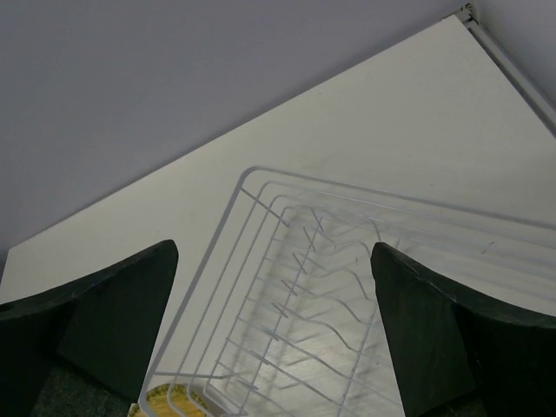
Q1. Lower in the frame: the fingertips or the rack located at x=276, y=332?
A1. The rack located at x=276, y=332.

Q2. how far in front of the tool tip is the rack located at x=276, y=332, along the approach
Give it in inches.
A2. 3.1 in.

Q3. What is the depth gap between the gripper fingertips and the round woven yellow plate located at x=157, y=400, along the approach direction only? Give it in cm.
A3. 1.2 cm.

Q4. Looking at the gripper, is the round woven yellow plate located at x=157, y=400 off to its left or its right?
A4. Left.

